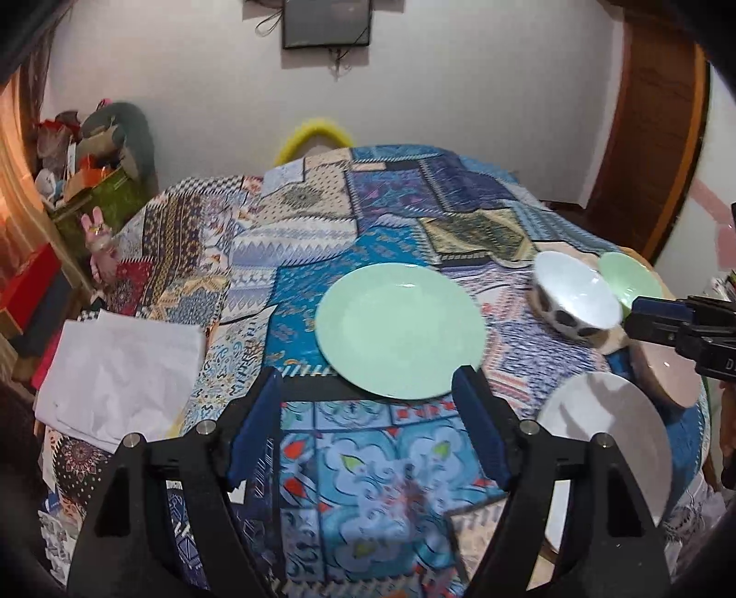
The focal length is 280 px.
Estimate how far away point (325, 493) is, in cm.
17.8
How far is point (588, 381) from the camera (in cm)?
20.6
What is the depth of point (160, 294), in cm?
54.4
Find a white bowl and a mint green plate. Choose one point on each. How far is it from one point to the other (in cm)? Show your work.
White bowl: pixel (578, 304), depth ~ 32.0 cm
Mint green plate: pixel (397, 329), depth ~ 30.5 cm
Difference across the image ~ 26.8 cm
Depth difference = 32.0 - 30.5 = 1.5 cm
Distance = sqrt(difference across the image**2 + depth difference**2) = sqrt(26.8**2 + 1.5**2) = 26.8 cm
